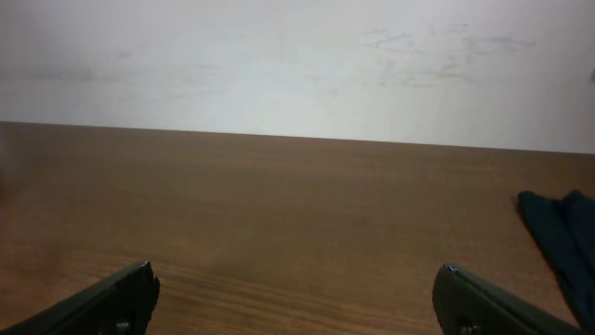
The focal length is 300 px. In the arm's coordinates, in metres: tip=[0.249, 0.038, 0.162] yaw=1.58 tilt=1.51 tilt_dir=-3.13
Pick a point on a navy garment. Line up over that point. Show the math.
Navy garment: pixel (559, 219)
Where the gripper would land: below the image
Gap right in the image ≈ 0.322 m
Gap up in the image ≈ 0.231 m
Image right, in the arm's axes = (cos(yaw), sin(yaw)) = (cos(1.58), sin(1.58)) = (-0.009, 1.000)
Image up, in the arm's axes = (-sin(yaw), cos(yaw)) = (-1.000, -0.009)
Move = gap right * image right + gap up * image up = 0.322 * (-0.009, 1.000) + 0.231 * (-1.000, -0.009) = (-0.234, 0.320) m
New position = tip + move = (0.249, 0.038) + (-0.234, 0.320) = (0.015, 0.358) m
Length of the move = sqrt((-0.234)^2 + 0.320^2) = 0.396 m
Lined up before moving (within 0.02 m)? 0.396 >= 0.02, so no
